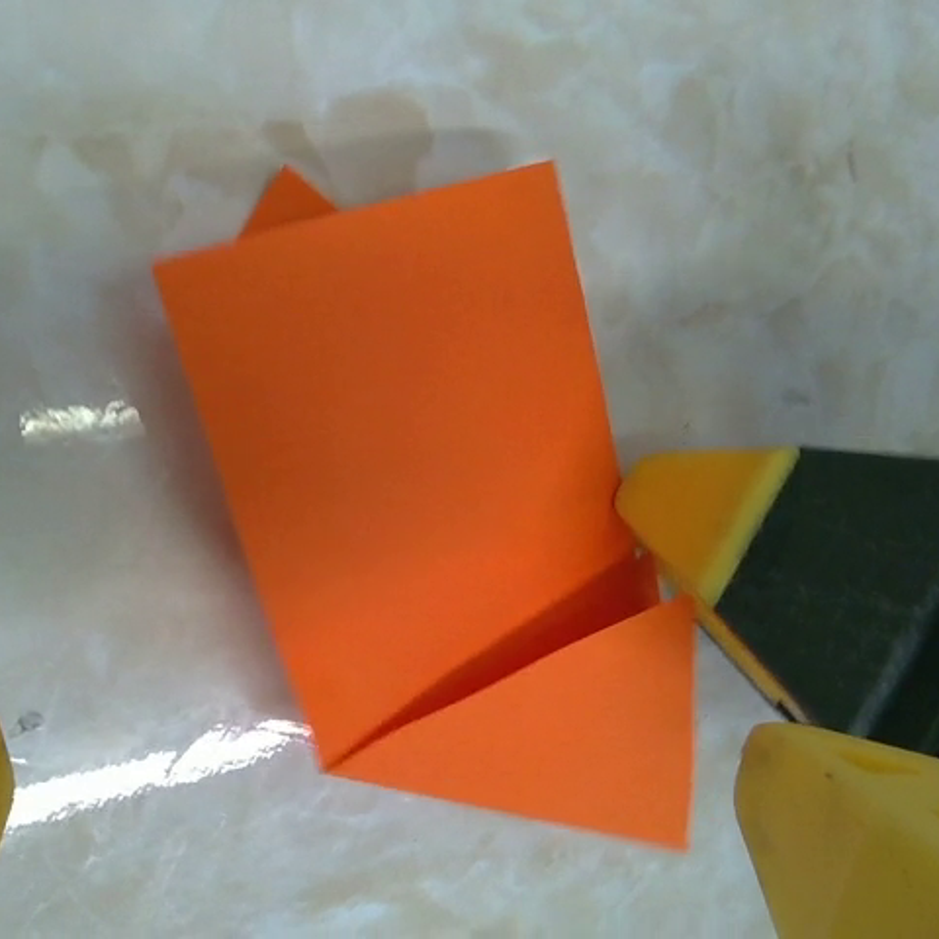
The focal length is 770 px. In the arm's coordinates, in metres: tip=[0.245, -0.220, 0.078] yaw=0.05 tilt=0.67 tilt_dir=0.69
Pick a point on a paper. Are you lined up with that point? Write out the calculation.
Paper: at (392, 366)
Where the gripper would land if lowered straight down: (191, 631)
Offset right in the image ~ 0.028 m
Offset up in the image ~ 0.051 m
Image right, in the arm's axes = (cos(yaw), sin(yaw)) = (cos(0.05), sin(0.05)) = (0.999, 0.050)
Image up, in the arm's axes = (-sin(yaw), cos(yaw)) = (-0.050, 0.999)
Move = offset right * image right + offset up * image up = 0.028 * (0.999, 0.050) + 0.051 * (-0.050, 0.999) = (0.025, 0.052) m
Target = tip + move = (0.245, -0.220) + (0.025, 0.052) = (0.270, -0.168) m
Length of the move = sqrt(0.025**2 + 0.052**2) = 0.058 m
Lined up (within 0.02 m)? 0.058 >= 0.02, so no
